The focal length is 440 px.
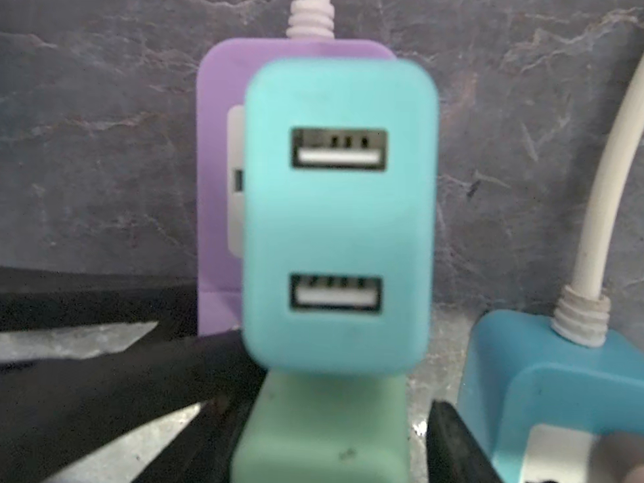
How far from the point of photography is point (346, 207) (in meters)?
0.06

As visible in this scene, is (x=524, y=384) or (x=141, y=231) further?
(x=141, y=231)

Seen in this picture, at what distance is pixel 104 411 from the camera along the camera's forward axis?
0.257ft

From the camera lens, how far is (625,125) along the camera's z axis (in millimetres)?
115

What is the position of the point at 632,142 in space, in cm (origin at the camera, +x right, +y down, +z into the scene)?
(8.4, -2.5, 11.5)

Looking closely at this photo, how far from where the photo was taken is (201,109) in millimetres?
102

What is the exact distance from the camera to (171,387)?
8.8 cm

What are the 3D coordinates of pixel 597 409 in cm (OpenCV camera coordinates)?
(6.6, 3.7, 10.9)

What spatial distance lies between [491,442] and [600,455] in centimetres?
2.4

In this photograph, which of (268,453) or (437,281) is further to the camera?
(437,281)

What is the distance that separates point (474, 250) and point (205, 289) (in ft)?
0.26

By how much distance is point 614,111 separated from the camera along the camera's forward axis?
0.12 metres

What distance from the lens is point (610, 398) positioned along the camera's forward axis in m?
0.11

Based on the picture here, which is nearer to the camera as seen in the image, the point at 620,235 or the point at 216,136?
the point at 216,136

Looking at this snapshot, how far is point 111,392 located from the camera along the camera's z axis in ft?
0.26

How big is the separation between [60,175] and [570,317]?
0.15 m

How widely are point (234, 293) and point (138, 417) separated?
33 mm
